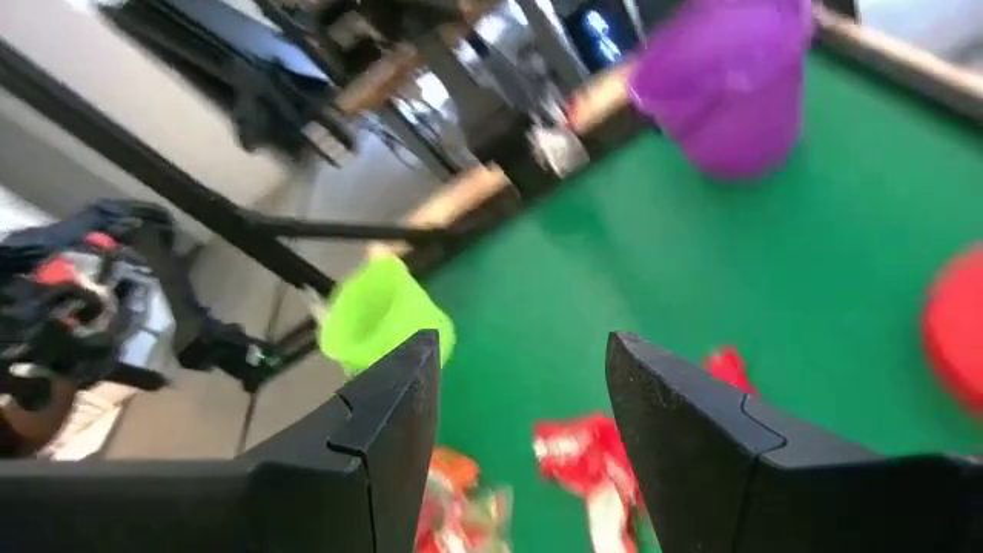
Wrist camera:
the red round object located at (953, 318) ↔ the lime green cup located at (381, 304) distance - 575 mm
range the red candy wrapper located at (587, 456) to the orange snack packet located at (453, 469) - 151 mm
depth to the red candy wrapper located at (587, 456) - 437 mm
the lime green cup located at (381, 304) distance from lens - 680 mm
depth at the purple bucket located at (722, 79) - 548 mm
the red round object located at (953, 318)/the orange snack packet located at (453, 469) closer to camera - the red round object
